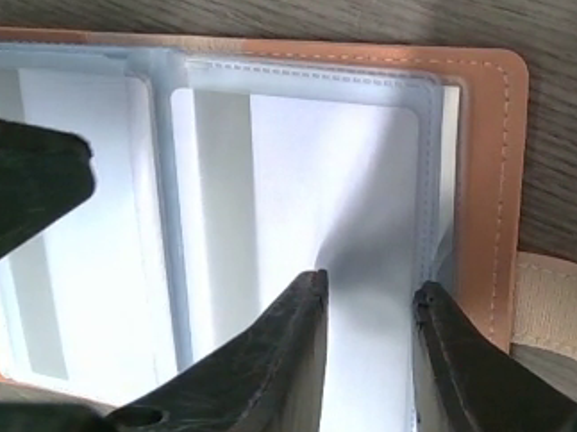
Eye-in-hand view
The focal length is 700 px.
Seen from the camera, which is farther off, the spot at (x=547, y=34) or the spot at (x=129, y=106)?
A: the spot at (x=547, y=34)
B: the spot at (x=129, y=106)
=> B
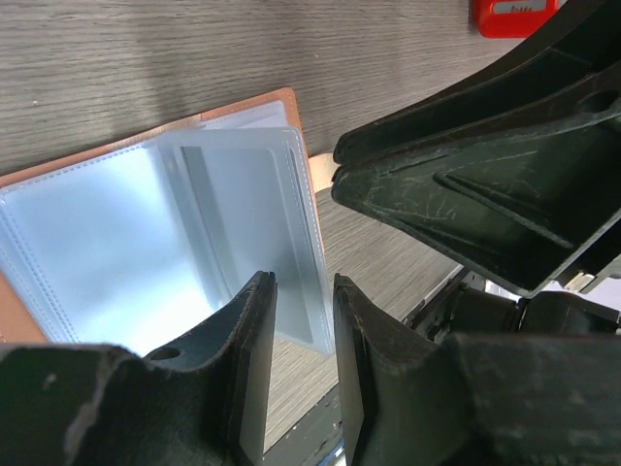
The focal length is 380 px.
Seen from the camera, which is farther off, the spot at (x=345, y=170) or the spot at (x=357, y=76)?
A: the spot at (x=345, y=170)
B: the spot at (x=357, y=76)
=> B
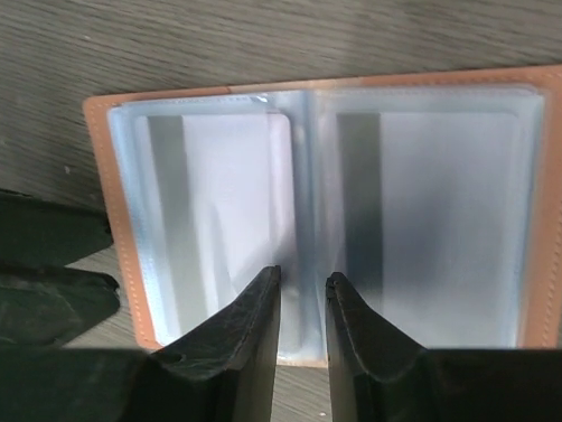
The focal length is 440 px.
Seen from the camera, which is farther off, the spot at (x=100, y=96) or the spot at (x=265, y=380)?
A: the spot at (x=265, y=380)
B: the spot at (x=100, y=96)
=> B
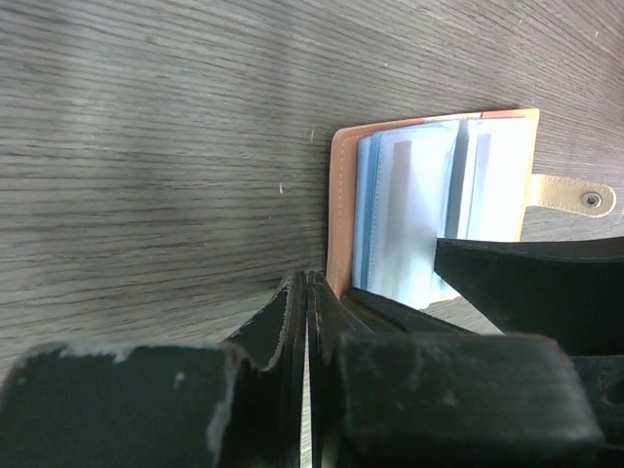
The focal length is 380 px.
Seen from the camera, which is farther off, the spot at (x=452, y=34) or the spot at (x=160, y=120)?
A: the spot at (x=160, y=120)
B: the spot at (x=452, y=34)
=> B
